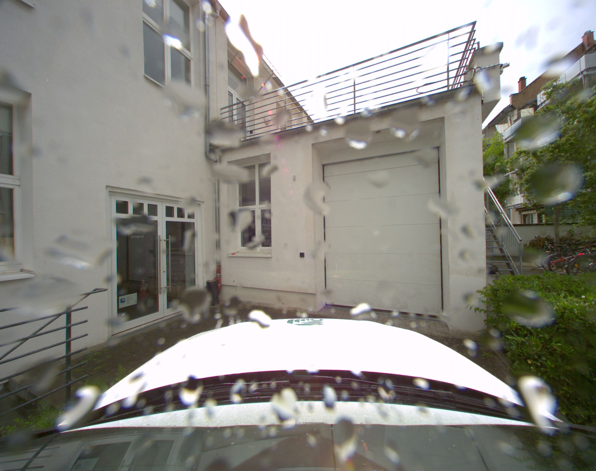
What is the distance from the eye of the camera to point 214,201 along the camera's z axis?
5981 millimetres

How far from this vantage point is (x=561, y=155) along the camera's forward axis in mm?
7521

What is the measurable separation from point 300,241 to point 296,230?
0.88 ft

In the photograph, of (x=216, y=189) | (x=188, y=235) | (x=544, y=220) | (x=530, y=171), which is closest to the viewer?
(x=216, y=189)

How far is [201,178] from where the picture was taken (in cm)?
561

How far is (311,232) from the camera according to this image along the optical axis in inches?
192

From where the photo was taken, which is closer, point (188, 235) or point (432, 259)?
point (432, 259)

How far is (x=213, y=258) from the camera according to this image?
234 inches

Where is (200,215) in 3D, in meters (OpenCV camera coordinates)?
(-2.57, -0.48, 5.65)

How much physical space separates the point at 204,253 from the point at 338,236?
340 cm

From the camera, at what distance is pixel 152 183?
4492 mm

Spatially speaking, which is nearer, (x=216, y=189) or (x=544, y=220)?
(x=216, y=189)

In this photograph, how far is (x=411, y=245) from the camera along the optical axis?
4706 millimetres

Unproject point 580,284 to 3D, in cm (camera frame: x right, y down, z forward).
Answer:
(283, 50, 227)

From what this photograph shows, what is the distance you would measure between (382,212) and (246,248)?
11.8ft

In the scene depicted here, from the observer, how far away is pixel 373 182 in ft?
16.5

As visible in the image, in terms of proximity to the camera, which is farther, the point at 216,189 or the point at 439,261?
the point at 216,189

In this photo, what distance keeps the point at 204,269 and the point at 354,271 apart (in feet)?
12.1

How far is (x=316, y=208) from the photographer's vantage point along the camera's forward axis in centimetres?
512

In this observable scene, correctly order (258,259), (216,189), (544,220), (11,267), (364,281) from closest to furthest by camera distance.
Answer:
(11,267) → (364,281) → (258,259) → (216,189) → (544,220)

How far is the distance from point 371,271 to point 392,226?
1107mm

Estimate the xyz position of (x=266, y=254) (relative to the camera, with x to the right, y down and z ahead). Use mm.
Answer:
(-846, 469, 5325)

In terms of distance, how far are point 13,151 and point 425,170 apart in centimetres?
676
